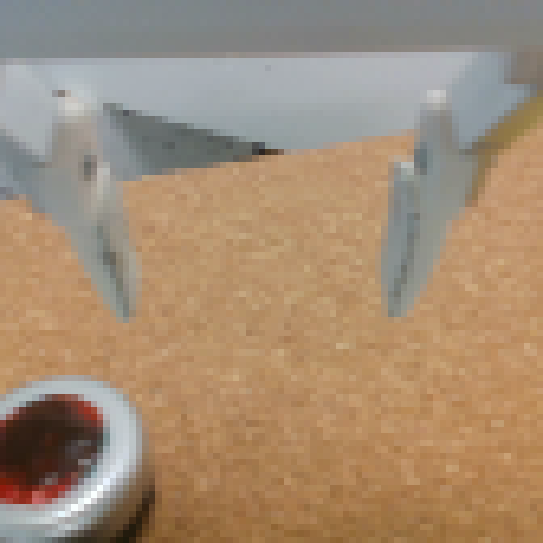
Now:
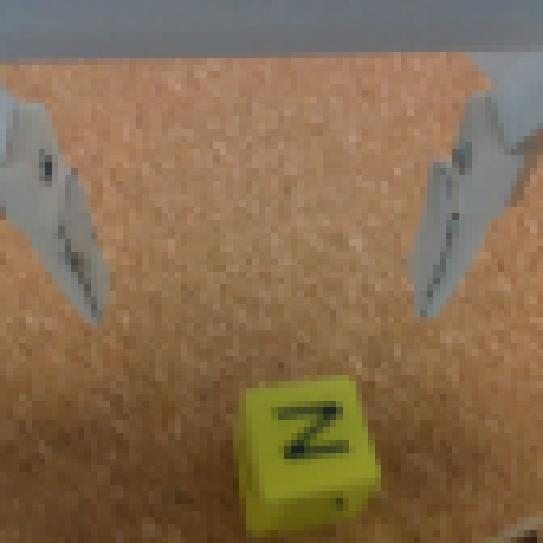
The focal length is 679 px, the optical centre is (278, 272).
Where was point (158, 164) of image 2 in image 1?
[477, 371]
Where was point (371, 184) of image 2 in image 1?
out of view
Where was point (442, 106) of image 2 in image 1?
out of view
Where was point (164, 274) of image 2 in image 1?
[517, 493]
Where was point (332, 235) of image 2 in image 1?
out of view
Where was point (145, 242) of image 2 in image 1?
[488, 456]
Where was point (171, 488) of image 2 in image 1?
out of view
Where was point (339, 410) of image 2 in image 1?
out of view
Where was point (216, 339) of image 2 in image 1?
out of view
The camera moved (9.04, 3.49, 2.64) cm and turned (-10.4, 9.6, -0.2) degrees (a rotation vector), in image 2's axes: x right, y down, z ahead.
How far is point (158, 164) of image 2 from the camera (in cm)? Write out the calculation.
Match in image 1: (477, 371)
Lens distortion: small
Without the rotation = (477, 371) rotated by (10.4, -9.6, 0.2) degrees = (356, 246)
Shift in x = 356 - 158 = 198 px
Pixels from centre = 356 - 278 = 78 px
Depth = (focal length * move right - pixels from centre * move ahead) / shift = (679 * 9.04 - 78 * 2.64) / 198 = (6138.16 - 205.92) / 198 = 5932.24 / 198 = 30.0 cm
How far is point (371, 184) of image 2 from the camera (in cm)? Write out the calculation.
Match in image 1: out of view, so can't triangulate
Estimated depth: about 31.1 cm
